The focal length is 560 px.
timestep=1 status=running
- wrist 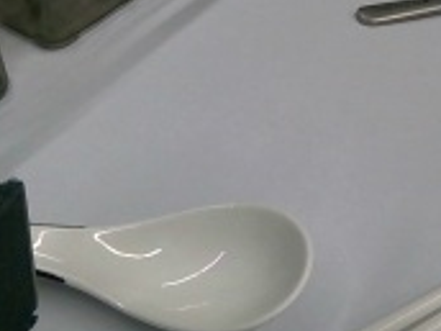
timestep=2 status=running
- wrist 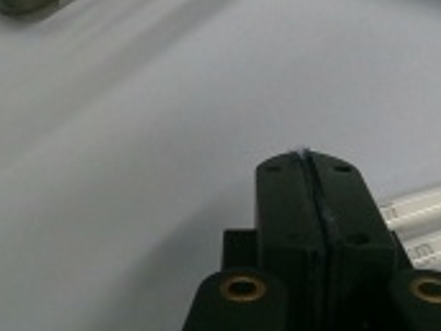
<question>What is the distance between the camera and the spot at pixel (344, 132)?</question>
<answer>0.139 meters.</answer>
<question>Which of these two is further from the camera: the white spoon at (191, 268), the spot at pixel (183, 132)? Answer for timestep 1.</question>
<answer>The spot at pixel (183, 132).</answer>
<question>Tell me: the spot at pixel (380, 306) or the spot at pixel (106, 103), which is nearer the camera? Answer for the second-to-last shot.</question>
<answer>The spot at pixel (380, 306).</answer>
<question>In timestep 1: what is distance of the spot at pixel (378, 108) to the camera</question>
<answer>0.224 meters.</answer>
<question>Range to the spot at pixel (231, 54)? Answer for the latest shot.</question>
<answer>0.150 meters.</answer>
